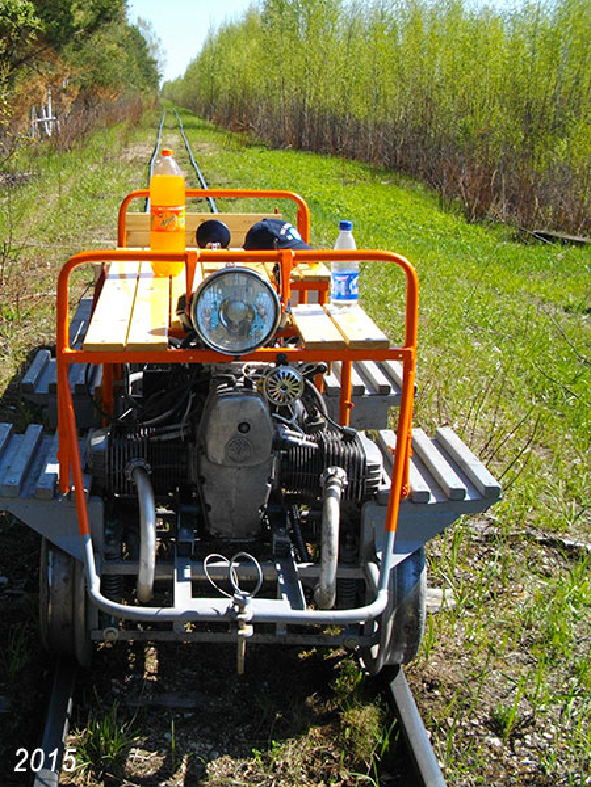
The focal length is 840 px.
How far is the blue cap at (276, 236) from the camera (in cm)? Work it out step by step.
Edge pixels: (243, 247), (310, 247)
Physical size ≈ 31.7 cm
Size in the image = 310 − 243 = 67 px
Distance from the camera = focal length × physical size / size in the image = 840 × 31.7 / 67 = 397.4 cm
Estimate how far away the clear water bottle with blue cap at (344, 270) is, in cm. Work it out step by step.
Edge pixels: (346, 219), (343, 306)
Physical size ≈ 37.2 cm
Size in the image = √((346 − 343)² + (306 − 219)²) = 87 px
Distance from the camera = focal length × physical size / size in the image = 840 × 37.2 / 87 = 359.2 cm
